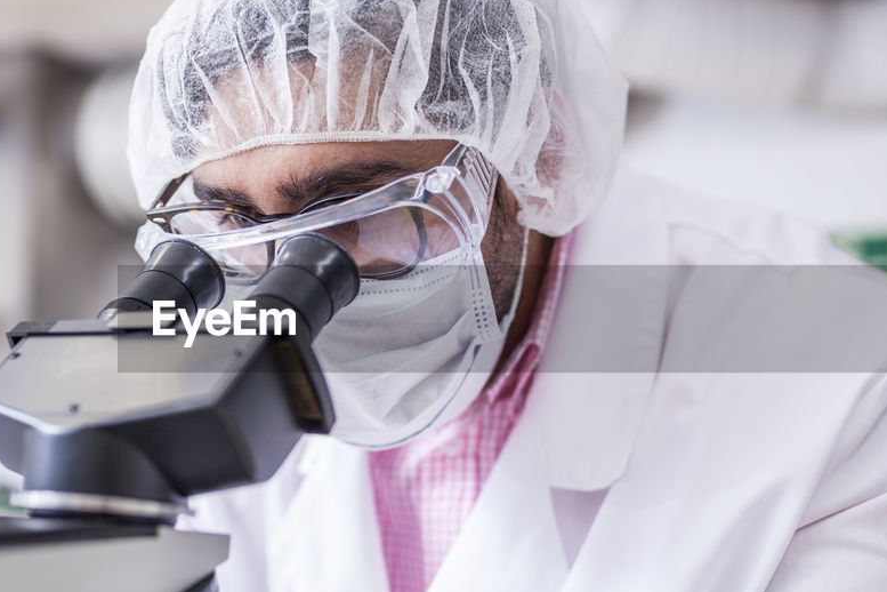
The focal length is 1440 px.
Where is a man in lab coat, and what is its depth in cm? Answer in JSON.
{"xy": [545, 416], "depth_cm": 64.4}
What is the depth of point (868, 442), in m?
0.59
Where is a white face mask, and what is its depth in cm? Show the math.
Pixel: (413, 351)
Endpoints: (331, 431), (527, 241)
Apparent span = √((527 - 331)² + (431 - 241)²) = 273 px
True span ≈ 11.6 cm
Depth = focal length · true span / apparent span = 1440 · 11.6 / 273 = 61.2 cm
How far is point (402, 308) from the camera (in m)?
0.59
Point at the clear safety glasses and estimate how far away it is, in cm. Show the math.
Pixel: (346, 220)
Endpoints: (142, 239), (492, 201)
Apparent span = √((492 - 142)² + (239 - 201)²) = 352 px
True span ≈ 14.1 cm
Depth = focal length · true span / apparent span = 1440 · 14.1 / 352 = 57.7 cm
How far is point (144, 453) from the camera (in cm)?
43.4
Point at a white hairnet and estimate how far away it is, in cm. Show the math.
Pixel: (384, 50)
Endpoints: (152, 33), (625, 86)
Apparent span = √((625 - 152)² + (86 - 33)²) = 476 px
True span ≈ 19.7 cm
Depth = focal length · true span / apparent span = 1440 · 19.7 / 476 = 59.6 cm
